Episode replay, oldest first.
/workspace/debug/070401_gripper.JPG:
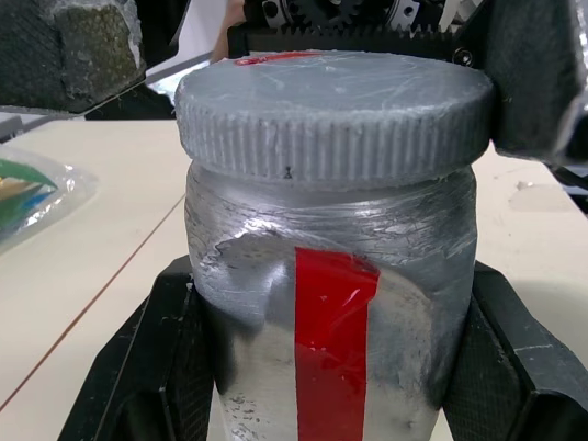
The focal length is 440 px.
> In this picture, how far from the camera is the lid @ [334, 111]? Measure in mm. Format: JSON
{"answer_mm": 53}
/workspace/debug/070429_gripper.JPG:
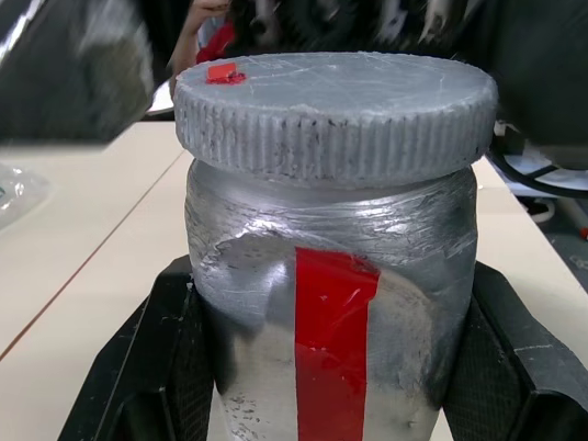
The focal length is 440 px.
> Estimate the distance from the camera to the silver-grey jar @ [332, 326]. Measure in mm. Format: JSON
{"answer_mm": 62}
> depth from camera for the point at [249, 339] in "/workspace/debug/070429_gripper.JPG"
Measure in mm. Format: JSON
{"answer_mm": 68}
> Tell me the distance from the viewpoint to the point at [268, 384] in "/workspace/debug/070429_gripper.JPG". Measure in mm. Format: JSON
{"answer_mm": 71}
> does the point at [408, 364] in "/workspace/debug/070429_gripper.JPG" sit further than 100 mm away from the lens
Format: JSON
{"answer": false}
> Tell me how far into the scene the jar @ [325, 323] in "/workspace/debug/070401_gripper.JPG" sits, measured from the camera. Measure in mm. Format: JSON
{"answer_mm": 62}
